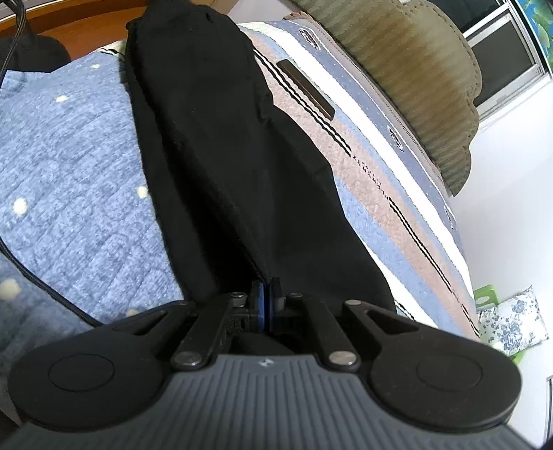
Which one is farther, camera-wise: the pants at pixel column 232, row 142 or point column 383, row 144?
point column 383, row 144

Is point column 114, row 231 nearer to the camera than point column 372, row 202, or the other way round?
point column 114, row 231

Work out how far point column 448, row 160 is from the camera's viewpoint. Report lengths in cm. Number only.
173.6

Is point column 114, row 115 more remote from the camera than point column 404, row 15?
No.

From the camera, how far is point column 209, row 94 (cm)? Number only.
19.9

